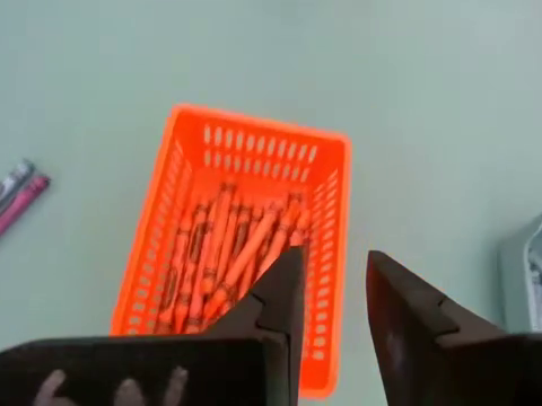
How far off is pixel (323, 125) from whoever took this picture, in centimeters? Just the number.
29.9

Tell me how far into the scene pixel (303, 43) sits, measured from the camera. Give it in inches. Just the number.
12.8

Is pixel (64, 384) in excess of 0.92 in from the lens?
Yes.

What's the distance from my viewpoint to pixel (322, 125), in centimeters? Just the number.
29.9

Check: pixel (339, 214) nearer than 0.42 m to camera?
Yes.

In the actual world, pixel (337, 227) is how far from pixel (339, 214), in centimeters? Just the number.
0.7

